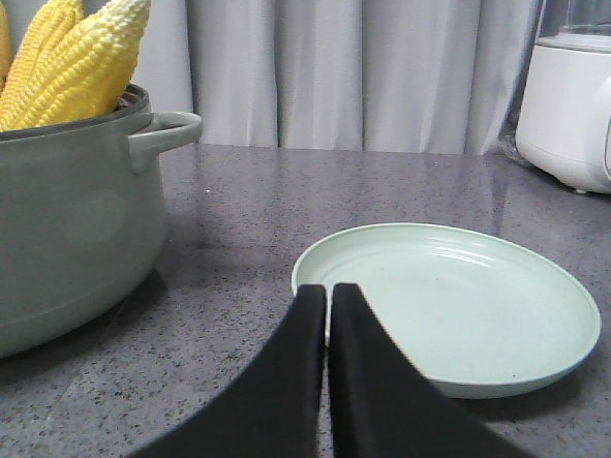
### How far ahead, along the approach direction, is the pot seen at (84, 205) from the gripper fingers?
16.1 cm

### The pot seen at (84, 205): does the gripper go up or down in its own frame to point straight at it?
down

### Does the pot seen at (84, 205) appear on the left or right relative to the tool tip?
left

